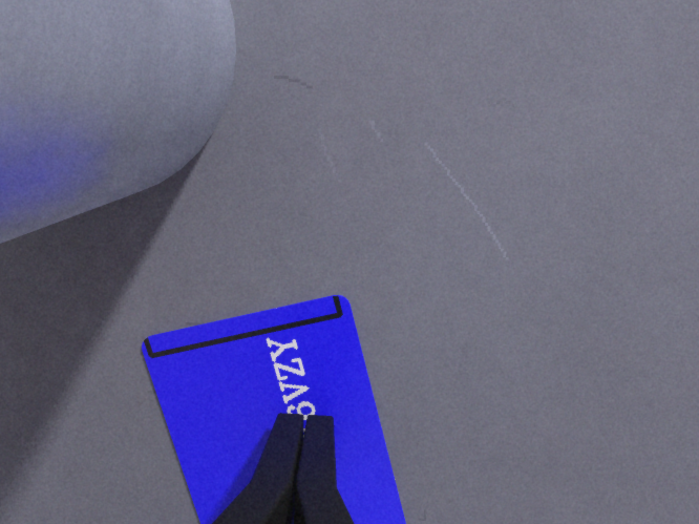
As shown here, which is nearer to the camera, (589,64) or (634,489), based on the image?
(589,64)

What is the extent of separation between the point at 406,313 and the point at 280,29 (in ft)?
0.24

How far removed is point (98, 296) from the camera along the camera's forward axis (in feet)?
0.52

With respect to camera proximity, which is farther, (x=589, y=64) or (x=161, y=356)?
(x=161, y=356)

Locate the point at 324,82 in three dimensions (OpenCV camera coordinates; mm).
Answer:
(-6, -40, 143)

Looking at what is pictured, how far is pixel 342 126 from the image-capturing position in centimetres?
14.5

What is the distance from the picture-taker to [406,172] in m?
0.15

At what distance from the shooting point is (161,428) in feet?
0.55

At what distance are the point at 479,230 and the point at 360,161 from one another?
0.03 metres

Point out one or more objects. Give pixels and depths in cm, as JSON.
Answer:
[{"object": "card", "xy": [261, 380], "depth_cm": 16.0}]

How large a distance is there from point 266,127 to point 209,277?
39 millimetres

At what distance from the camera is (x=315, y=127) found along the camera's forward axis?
0.14 meters

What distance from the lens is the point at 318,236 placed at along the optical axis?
0.15 meters

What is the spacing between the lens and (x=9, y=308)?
6.29 inches

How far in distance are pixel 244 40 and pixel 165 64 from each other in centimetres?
4.8

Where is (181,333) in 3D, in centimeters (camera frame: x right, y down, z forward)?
(-4.2, 1.8, 15.8)

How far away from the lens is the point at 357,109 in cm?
14.4
